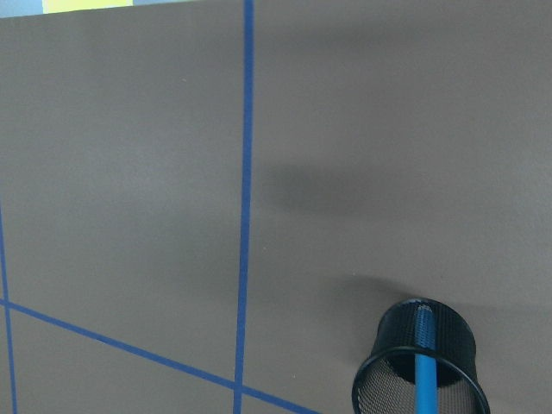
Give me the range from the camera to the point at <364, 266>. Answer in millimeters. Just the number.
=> 374
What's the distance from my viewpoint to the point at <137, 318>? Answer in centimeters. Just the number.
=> 50.0
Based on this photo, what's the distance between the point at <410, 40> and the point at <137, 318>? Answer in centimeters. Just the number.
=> 43.4
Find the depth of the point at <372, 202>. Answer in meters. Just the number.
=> 0.361
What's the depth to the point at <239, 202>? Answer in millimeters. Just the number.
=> 416
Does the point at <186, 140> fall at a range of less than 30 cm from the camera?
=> No.
